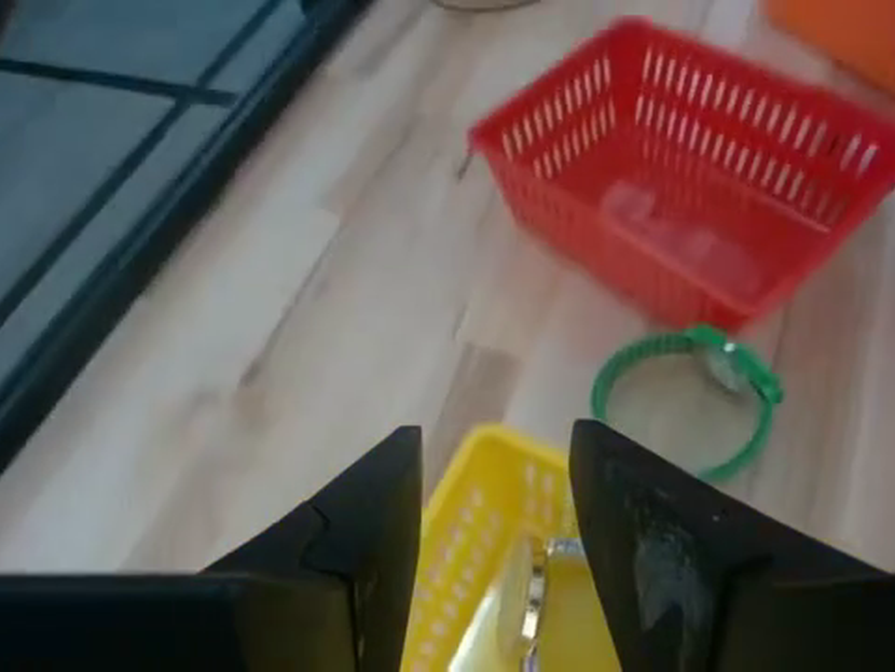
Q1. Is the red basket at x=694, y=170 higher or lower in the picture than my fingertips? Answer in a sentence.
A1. The red basket at x=694, y=170 is higher in the picture.

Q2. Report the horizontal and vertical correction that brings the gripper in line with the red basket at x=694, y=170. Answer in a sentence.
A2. Shift 11.5 centimeters right and 3.3 centimeters up.

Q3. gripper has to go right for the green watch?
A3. Yes

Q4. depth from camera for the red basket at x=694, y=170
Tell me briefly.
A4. About 30.6 centimeters.

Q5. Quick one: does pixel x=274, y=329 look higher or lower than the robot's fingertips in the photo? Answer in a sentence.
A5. Pixel x=274, y=329 is higher in the photo.

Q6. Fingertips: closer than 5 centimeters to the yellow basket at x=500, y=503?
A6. No

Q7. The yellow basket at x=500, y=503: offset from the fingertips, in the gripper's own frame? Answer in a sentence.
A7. Move the gripper 0.8 centimeters right, 7.1 centimeters down and 8.5 centimeters forward.

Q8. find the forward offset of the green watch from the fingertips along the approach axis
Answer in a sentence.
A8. The green watch is 10.9 centimeters ahead.

